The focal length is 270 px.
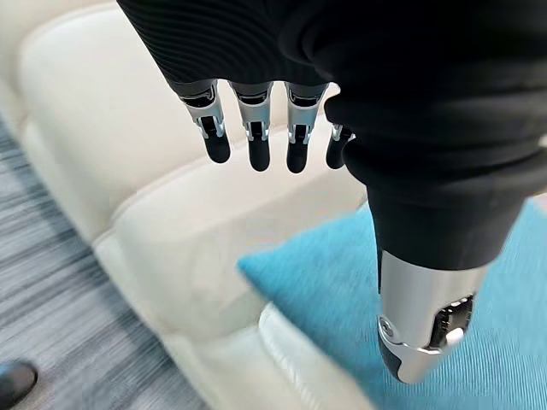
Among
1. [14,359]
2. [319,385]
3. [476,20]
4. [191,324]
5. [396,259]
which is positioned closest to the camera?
[476,20]

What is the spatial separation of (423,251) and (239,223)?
255 millimetres

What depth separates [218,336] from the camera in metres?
0.33

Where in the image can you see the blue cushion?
[342, 283]

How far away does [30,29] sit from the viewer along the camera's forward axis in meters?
0.27

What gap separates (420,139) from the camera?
51mm

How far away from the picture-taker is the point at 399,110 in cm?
5.0

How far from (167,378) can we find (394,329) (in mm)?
640

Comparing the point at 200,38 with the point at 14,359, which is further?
the point at 14,359

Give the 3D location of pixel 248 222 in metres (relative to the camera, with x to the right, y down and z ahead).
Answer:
(-0.036, 0.003, 0.310)

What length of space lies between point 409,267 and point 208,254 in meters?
0.26

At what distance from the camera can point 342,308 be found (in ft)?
0.69

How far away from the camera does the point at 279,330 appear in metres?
0.29

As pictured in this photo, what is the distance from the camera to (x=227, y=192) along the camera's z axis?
306mm

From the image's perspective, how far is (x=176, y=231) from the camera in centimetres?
29.9

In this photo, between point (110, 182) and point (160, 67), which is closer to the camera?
point (160, 67)

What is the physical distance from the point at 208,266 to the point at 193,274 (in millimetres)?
23

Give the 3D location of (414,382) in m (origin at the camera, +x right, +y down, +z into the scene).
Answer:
(0.048, 0.058, 0.095)
